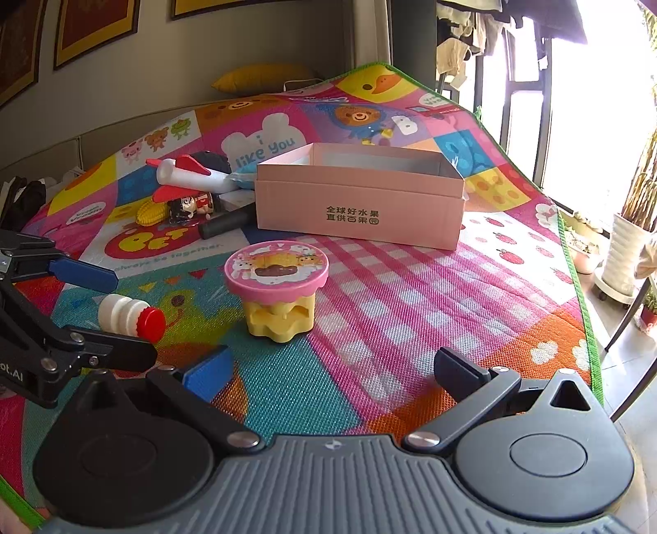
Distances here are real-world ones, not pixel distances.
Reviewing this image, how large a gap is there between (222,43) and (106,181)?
1080 millimetres

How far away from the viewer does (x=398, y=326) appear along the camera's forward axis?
185 mm

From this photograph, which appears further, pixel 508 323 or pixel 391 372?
pixel 508 323

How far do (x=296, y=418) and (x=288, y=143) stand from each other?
1.597ft

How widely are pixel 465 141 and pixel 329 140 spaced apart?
10.63 inches

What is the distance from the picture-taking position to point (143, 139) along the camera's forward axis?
1.690ft

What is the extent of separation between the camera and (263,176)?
28.5 centimetres

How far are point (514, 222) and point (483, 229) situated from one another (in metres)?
0.12

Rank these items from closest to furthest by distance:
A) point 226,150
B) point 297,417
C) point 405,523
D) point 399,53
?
1. point 405,523
2. point 297,417
3. point 226,150
4. point 399,53

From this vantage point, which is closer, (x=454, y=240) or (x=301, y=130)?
(x=454, y=240)

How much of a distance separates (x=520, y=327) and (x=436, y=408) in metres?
0.10

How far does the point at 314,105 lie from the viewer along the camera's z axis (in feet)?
1.76

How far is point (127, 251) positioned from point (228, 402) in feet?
0.79

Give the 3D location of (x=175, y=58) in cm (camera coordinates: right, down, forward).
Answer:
(-76.9, -106.5, 106.0)

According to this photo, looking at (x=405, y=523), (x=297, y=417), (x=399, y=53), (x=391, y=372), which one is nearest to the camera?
(x=405, y=523)

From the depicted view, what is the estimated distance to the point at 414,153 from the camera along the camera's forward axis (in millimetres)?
420

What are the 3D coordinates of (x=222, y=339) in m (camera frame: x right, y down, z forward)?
(-0.066, 0.037, 0.172)

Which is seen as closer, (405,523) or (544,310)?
(405,523)

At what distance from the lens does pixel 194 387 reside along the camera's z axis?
9.3cm

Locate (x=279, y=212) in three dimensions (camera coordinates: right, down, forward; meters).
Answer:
(-0.054, -0.066, 0.300)

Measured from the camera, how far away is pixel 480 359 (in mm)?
157

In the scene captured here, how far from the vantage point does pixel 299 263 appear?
0.529 ft

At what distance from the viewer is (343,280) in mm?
230
